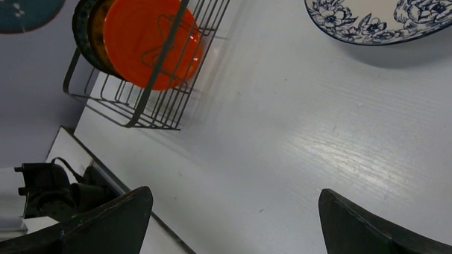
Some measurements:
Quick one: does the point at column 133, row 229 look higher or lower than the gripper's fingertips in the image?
lower

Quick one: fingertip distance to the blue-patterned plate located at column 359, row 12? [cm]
29.6

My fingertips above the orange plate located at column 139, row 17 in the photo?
no

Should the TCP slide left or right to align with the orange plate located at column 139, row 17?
left

